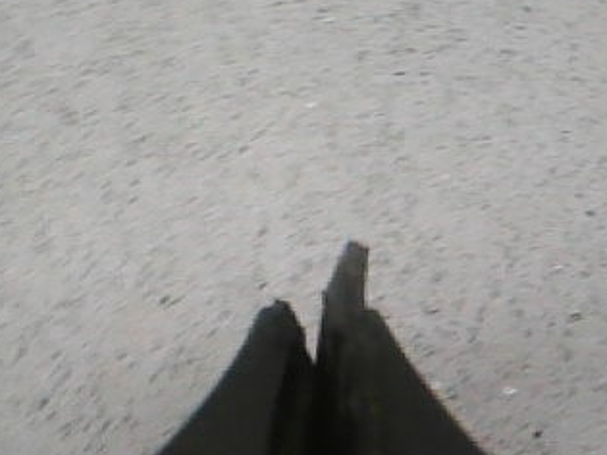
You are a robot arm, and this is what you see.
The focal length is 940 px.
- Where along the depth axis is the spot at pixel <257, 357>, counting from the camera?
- about 10.8 cm
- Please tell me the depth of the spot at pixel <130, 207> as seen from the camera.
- about 33.8 cm
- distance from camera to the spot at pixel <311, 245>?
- about 32.9 cm
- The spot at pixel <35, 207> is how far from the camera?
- about 34.0 cm
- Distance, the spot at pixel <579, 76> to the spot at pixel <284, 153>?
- about 11.4 cm
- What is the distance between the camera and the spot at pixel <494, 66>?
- about 35.1 cm
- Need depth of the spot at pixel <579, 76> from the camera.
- about 34.7 cm
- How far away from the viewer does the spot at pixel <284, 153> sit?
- about 34.2 cm
